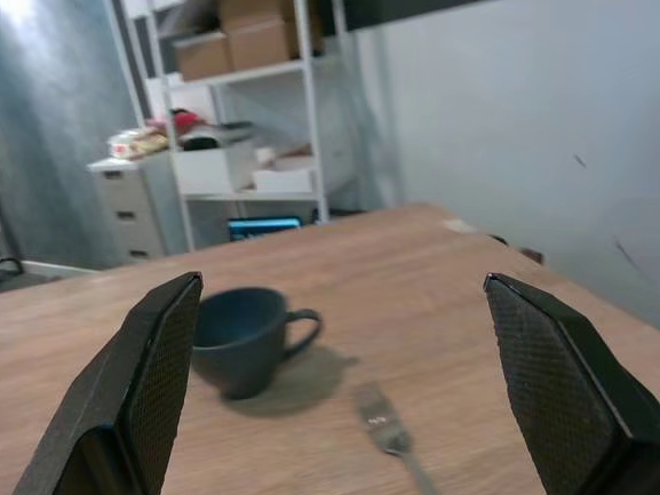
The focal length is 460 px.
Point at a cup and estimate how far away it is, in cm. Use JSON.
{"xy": [239, 343], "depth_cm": 32.9}
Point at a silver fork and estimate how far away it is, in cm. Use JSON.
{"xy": [383, 425], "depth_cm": 31.3}
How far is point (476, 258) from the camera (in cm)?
52.3
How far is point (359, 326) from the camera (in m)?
0.434
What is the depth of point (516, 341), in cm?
9.3
